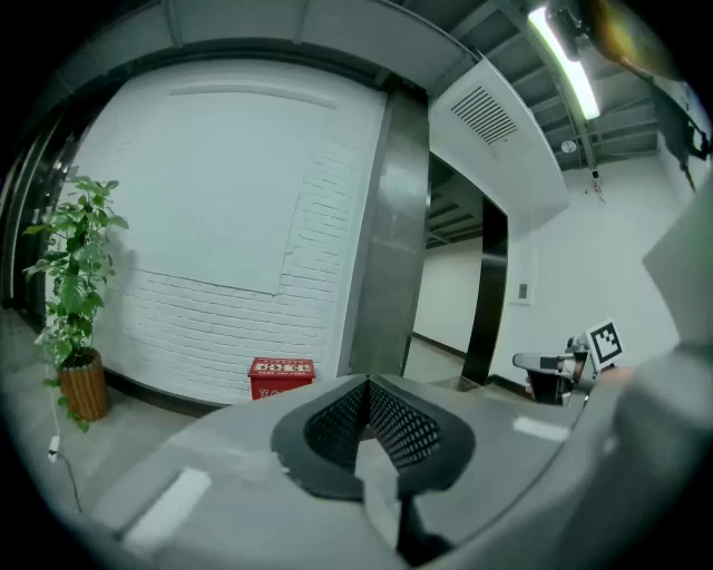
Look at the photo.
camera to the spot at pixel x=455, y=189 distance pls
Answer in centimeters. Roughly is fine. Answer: 175
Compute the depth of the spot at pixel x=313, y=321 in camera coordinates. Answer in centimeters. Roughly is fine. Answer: 106
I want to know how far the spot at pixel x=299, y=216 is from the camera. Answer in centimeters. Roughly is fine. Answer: 96
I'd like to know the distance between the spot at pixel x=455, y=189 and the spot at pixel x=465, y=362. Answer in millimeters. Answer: 2324
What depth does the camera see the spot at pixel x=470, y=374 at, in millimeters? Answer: 1909
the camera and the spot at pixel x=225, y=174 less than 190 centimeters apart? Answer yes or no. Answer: yes
